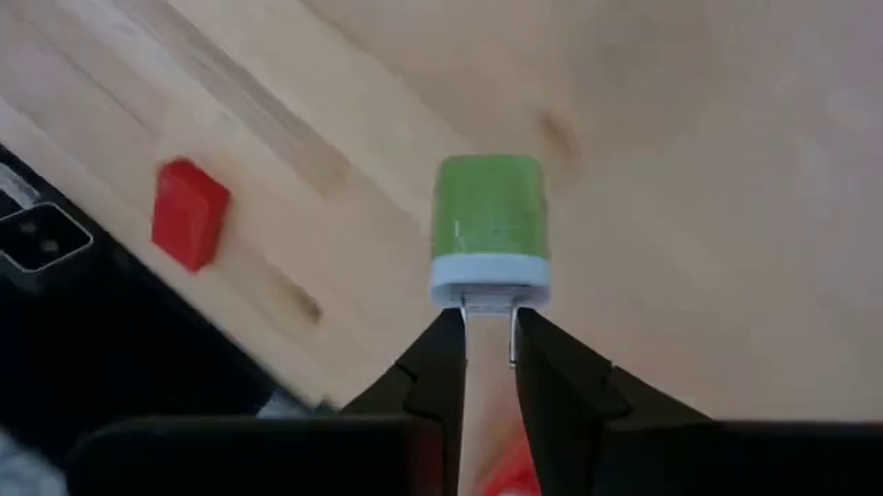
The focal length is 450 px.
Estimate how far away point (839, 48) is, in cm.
12.4
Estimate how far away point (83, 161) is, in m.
0.282
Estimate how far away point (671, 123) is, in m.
0.149
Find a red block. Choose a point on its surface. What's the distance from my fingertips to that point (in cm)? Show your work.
Where the fingertips would meet: pixel (487, 327), depth ~ 10.9 cm
Red block: pixel (191, 194), depth ~ 23.5 cm
Forward = object depth - fingertip depth = 23.5 - 10.9 = 12.6 cm
Right of the fingertips ~ -14.4 cm
Down from the fingertips ~ -4.8 cm
Total distance = sqrt(forward**2 + right**2 + down**2) = sqrt(12.6**2 + (-14.4)**2 + (-4.8)**2) = 19.7 cm
